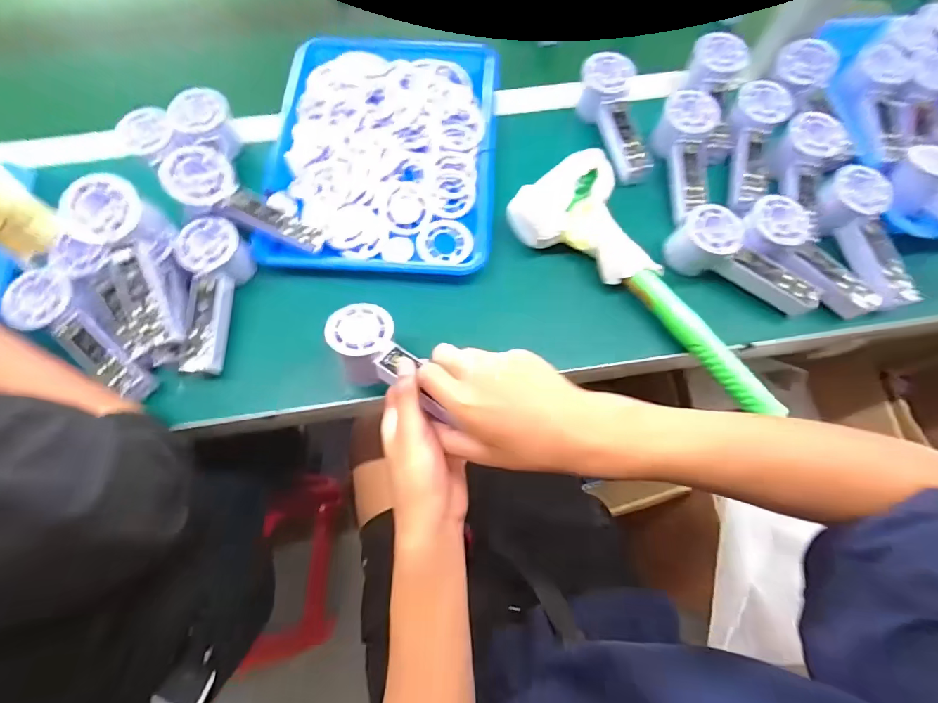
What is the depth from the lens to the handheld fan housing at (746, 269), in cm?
46.4
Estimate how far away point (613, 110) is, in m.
0.502
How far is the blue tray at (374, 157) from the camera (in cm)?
52.8
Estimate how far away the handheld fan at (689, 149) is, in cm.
50.5
